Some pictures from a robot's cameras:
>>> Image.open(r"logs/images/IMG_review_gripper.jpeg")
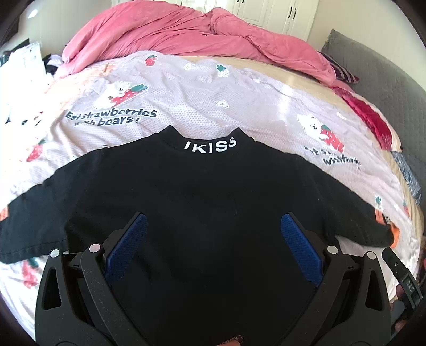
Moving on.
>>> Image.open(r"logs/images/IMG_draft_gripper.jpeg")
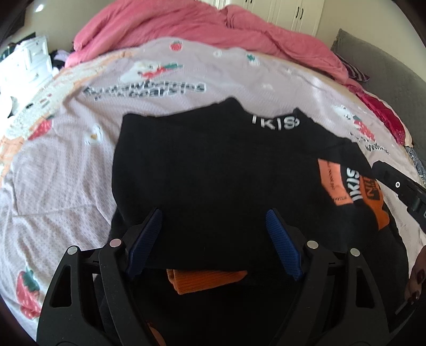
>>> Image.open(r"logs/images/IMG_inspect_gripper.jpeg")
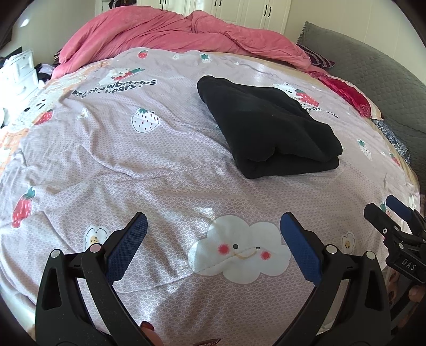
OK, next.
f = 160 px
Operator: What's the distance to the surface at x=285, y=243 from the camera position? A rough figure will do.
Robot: Estimated at 15 cm.
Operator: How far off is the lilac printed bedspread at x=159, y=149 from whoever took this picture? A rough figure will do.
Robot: I'd say 22 cm.
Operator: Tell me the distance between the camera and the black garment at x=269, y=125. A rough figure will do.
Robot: Approximately 18 cm.
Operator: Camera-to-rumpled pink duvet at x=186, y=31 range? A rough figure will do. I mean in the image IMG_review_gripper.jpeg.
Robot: That's 65 cm.
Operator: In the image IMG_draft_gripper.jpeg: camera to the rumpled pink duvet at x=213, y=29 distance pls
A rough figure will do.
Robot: Close to 62 cm.
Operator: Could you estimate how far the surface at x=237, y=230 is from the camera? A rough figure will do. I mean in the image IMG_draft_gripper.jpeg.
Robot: Roughly 11 cm from the viewpoint.
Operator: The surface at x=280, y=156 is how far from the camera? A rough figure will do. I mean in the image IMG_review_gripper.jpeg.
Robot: Roughly 29 cm from the viewpoint.
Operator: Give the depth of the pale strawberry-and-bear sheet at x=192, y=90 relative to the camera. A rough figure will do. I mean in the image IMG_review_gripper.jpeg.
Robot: I'd estimate 39 cm.
